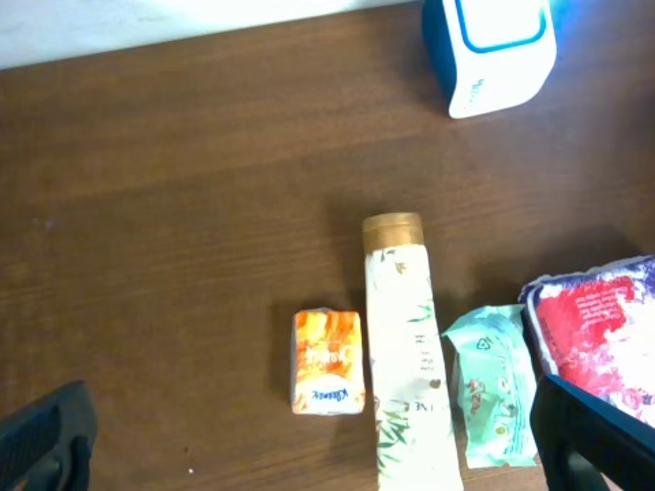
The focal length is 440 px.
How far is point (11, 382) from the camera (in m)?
0.355
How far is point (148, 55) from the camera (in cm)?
43.7
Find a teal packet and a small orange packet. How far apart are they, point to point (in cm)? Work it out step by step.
Teal packet: at (493, 383), depth ≈ 31.5 cm
Small orange packet: at (329, 390), depth ≈ 33.5 cm
Offset in the image plane ≈ 11.7 cm
Depth offset = 33.5 - 31.5 = 2.0 cm
Distance = sqrt(offset in the image plane^2 + depth offset^2) = sqrt(11.7^2 + 2.0^2) = 11.9 cm
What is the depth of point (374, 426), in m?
0.352
